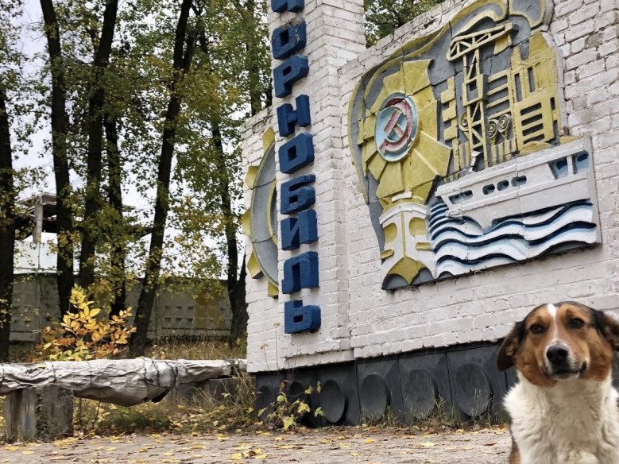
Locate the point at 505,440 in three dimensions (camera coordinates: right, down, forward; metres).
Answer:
(1.48, 1.57, 6.35)

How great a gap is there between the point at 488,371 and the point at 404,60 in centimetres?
345

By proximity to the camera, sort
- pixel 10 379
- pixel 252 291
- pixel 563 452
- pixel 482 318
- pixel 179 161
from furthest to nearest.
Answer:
pixel 179 161 → pixel 252 291 → pixel 10 379 → pixel 482 318 → pixel 563 452

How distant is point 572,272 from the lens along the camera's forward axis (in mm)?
7094

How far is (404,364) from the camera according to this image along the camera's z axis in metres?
8.89

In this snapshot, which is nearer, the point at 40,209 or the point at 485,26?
the point at 485,26

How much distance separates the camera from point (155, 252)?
2009 centimetres

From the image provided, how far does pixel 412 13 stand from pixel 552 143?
14.0 m

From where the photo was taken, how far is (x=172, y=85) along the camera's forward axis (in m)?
20.9

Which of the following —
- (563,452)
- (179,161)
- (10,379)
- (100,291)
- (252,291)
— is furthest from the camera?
(179,161)

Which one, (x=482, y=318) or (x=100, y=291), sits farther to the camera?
(x=100, y=291)

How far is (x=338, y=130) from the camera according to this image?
10.0 meters

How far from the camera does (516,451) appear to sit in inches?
133

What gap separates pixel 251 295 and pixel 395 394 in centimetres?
340

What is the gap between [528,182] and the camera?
7446mm

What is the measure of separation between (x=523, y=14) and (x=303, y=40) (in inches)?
140

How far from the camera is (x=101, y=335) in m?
11.7

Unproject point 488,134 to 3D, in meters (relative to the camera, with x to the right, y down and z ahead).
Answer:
(1.70, -0.92, 7.99)

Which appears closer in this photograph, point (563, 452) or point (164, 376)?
point (563, 452)

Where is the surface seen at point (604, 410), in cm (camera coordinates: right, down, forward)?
(114, 69, 326)

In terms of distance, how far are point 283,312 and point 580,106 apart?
16.0 ft

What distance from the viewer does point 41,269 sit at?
25.1 m

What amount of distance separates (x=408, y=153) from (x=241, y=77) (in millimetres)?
14930
